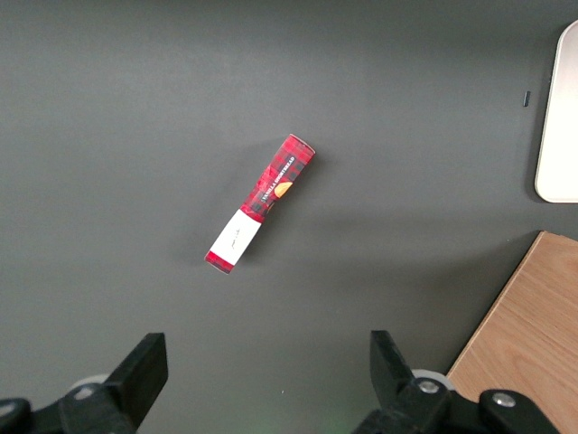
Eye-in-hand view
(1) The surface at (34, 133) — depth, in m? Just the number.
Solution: 0.527
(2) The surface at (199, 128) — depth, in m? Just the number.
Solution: 0.527
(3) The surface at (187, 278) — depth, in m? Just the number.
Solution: 0.585
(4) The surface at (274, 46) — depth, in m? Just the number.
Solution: 0.500
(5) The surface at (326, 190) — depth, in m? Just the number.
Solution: 0.552
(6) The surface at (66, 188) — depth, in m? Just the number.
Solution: 0.547
